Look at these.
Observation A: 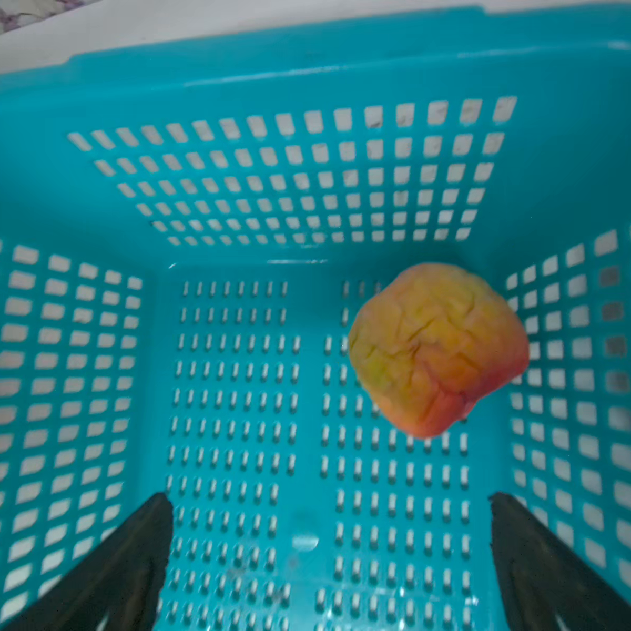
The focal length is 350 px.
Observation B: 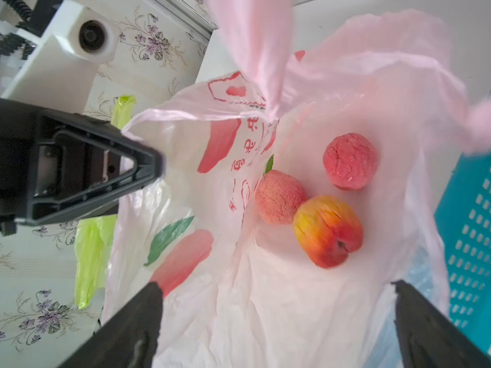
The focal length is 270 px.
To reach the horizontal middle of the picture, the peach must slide left.
